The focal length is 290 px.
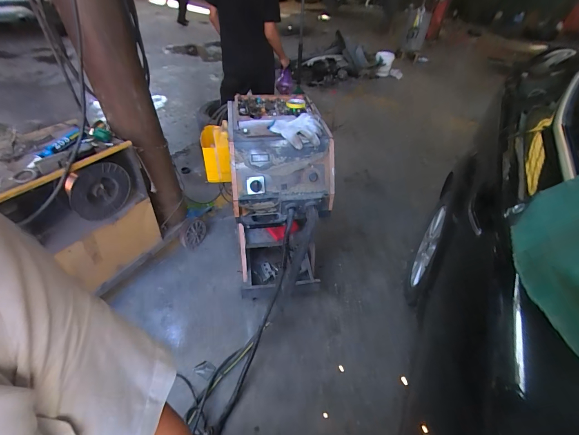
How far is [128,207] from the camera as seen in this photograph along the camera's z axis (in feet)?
4.421

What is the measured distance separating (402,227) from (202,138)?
1348 millimetres

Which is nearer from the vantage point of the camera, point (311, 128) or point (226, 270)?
point (311, 128)

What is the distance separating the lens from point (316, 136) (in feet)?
3.295

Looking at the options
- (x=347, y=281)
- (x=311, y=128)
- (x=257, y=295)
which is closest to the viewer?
(x=311, y=128)

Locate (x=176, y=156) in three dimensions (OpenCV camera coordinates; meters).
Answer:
(-0.901, -0.487, 2.318)

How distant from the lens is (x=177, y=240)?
1.641m

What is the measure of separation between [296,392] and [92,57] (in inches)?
58.01

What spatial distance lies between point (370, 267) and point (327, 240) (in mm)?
303

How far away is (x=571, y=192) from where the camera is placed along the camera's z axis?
528mm

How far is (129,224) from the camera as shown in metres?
1.345

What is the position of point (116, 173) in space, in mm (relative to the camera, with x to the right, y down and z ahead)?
(-733, -186, 1231)

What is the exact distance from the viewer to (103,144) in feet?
3.859

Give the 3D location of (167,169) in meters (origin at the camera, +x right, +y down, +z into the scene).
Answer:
(-0.604, -0.236, 1.439)

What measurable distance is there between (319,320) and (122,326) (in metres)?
1.319

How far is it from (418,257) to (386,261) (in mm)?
207

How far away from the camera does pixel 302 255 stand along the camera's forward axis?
1.171 metres

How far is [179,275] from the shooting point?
1615 millimetres

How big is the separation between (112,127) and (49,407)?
1279 millimetres

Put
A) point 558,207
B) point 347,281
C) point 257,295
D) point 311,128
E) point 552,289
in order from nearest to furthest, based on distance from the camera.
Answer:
point 552,289, point 558,207, point 311,128, point 257,295, point 347,281

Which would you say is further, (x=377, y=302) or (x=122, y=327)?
(x=377, y=302)

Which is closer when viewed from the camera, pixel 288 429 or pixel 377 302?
pixel 288 429

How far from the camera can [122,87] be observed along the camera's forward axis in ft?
3.658
